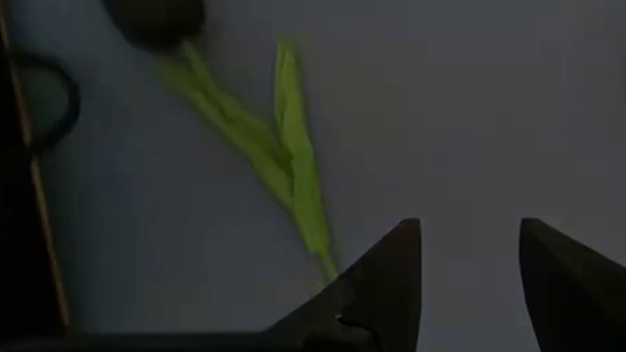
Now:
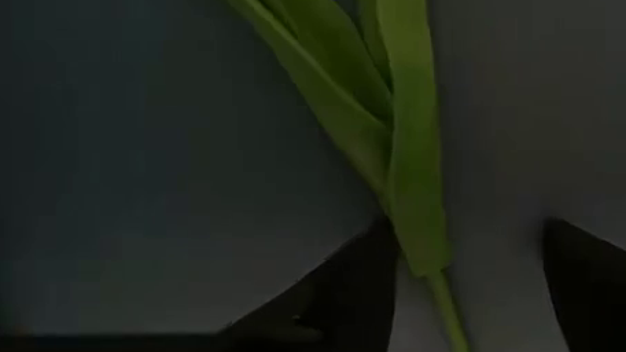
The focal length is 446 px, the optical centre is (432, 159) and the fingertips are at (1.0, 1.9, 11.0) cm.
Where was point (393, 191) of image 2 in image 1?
[296, 205]
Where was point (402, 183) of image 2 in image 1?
[300, 200]
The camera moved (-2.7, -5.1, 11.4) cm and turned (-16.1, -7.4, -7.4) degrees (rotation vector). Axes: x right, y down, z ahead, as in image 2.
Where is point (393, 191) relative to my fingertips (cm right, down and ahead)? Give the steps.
In image 1: (296, 205)
Lens distortion: small
Without the rotation = (296, 205) rotated by (16.1, 7.4, 7.4) degrees = (359, 65)
Disparity in y = 65 - 191 = -126 px
Pixels from centre = 65 - 159 = -94 px
Depth = (focal length × move down - pixels from centre × move ahead) / disparity = (446 × (-5.1) - (-94) × 11.4) / (-126) = (-2274.6 - (-1071.6)) / (-126) = -1203 / (-126) = 9.5 cm
Right of the camera = (x - centre x) × depth / focal length = (393 - 432) × 9.5 / 446 = -0.8 cm
Down from the camera = (y - centre y) × depth / focal length = (191 - 159) × 9.5 / 446 = 0.7 cm
Offset = (right, down, depth) - fingertips = (-0.8, 0.7, 9.5) - (1.0, 1.9, 11.0) = (-1.8, -1.2, -1.5) cm
Between the fingers? maybe
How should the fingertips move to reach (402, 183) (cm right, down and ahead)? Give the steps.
In image 1: (300, 200)
Lens distortion: small
Without the rotation = (300, 200) rotated by (16.1, 7.4, 7.4) degrees = (363, 61)
Disparity in y = 61 - 183 = -122 px
Pixels from centre = 61 - 159 = -98 px
Depth = (focal length × move down - pixels from centre × move ahead) / disparity = (446 × (-5.1) - (-98) × 11.4) / (-122) = (-2274.6 - (-1117.2)) / (-122) = -1157.4 / (-122) = 9.5 cm
Right of the camera = (x - centre x) × depth / focal length = (402 - 432) × 9.5 / 446 = -0.6 cm
Down from the camera = (y - centre y) × depth / focal length = (183 - 159) × 9.5 / 446 = 0.5 cm
Offset = (right, down, depth) - fingertips = (-0.6, 0.5, 9.5) - (1.0, 1.9, 11.0) = (-1.6, -1.4, -1.5) cm
Between the fingers? no
